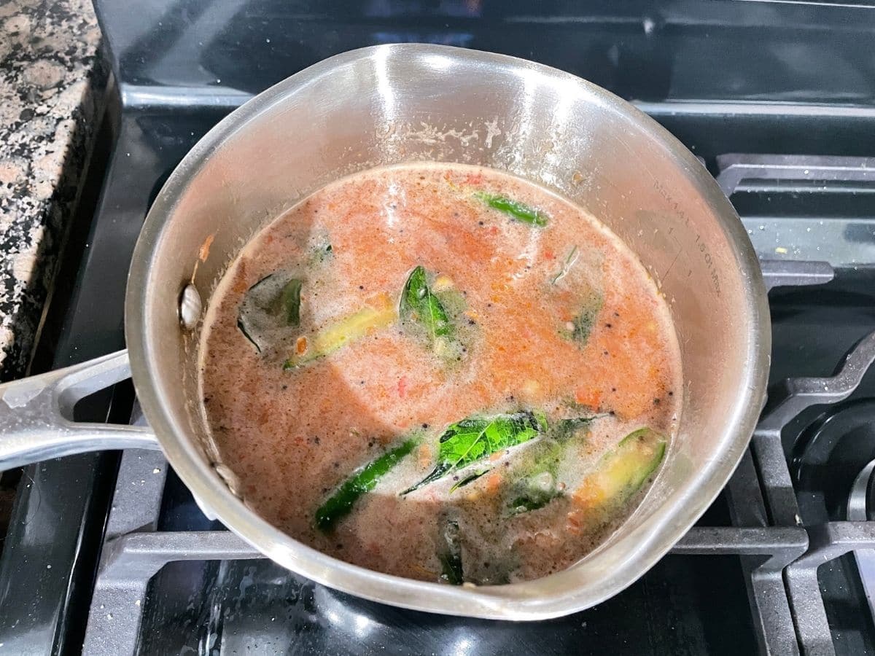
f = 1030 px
<question>Range to the curry leaf located at (480, 440)? Use a full sentence.</question>
<answer>The camera is separated from the curry leaf located at (480, 440) by 340 mm.</answer>
<question>Need to know the nearer one: the point at (33, 355) or the pot rim located at (397, 586). Use a full sentence.</question>
<answer>Comparing the point at (33, 355) with the pot rim located at (397, 586), the nearer to the camera is the pot rim located at (397, 586).</answer>
<question>Estimate the distance between the camera and the point at (277, 114). Use a full sentence.</question>
<answer>The z-distance from the camera to the point at (277, 114) is 347 mm.</answer>
<question>What's the length of the vector from the curry leaf located at (480, 440) to the pot rim located at (397, 586)? Use a full sentence.</question>
<answer>The actual distance between the curry leaf located at (480, 440) and the pot rim located at (397, 586) is close to 89 mm.</answer>
<question>What's the z-distance of the point at (497, 180) from the camera? Use a full sentence.</question>
<answer>In camera coordinates, the point at (497, 180) has a depth of 408 mm.</answer>
